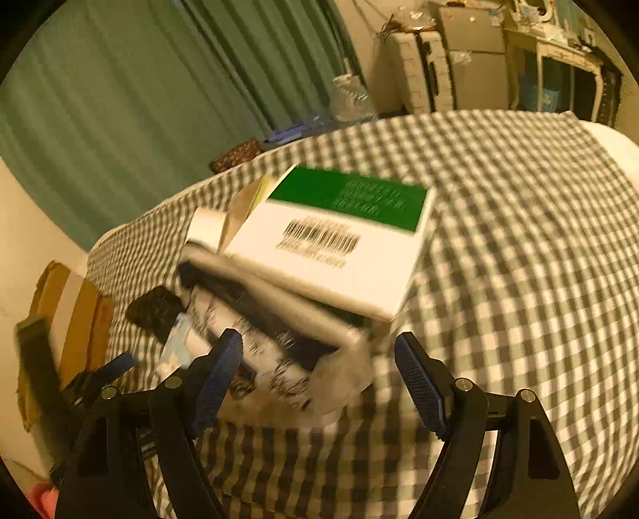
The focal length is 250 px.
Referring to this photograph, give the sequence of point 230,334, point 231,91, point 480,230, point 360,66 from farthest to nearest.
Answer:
point 231,91 → point 360,66 → point 480,230 → point 230,334

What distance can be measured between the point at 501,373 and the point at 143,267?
1.470 ft

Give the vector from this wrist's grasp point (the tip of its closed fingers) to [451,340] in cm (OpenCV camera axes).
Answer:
(7.9, 0.8, 0.2)

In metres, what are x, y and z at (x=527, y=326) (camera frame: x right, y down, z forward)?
(0.130, 0.037, 0.110)

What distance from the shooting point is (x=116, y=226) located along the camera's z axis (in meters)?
0.678

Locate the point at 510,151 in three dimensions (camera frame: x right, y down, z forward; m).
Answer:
(0.203, -0.124, 0.182)

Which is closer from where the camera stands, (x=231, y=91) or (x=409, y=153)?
(x=409, y=153)

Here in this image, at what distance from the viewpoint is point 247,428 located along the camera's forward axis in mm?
153

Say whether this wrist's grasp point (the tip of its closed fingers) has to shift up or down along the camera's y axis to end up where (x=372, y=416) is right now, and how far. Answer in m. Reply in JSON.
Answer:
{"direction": "down", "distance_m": 0.054}

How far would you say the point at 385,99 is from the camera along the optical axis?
137.8cm

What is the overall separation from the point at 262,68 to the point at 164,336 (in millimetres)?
1873

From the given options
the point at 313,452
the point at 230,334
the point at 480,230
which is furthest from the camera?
the point at 480,230

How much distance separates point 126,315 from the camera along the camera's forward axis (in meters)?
0.209

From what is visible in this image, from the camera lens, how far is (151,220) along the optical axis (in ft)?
1.229

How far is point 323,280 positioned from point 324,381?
0.153 feet

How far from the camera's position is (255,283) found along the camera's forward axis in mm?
110

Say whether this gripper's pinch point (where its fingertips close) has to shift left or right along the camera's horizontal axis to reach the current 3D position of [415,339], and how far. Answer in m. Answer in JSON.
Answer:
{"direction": "right", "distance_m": 0.039}

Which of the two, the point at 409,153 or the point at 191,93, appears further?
the point at 191,93

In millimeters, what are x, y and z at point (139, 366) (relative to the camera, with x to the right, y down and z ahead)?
(-222, 122, 225)

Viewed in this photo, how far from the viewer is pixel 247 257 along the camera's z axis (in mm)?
114

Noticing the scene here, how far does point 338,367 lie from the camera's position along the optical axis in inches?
3.91

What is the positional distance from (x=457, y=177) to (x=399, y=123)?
108mm

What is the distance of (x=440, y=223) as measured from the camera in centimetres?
17.6

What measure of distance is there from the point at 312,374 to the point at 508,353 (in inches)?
4.56

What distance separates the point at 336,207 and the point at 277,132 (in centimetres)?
196.6

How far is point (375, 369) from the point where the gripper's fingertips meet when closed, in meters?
0.047
